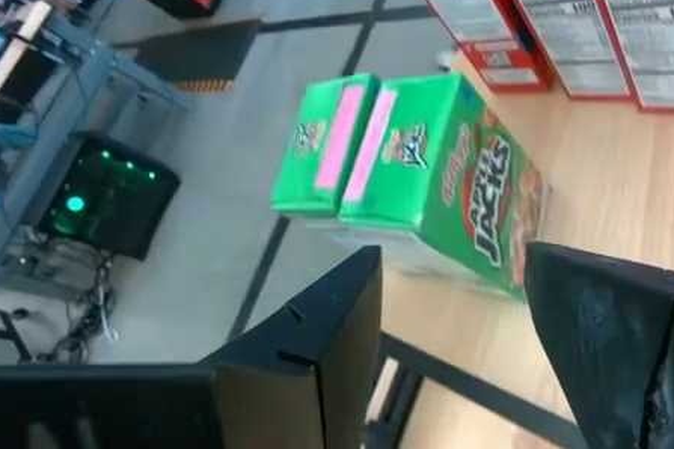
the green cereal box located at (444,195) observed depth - 205 mm
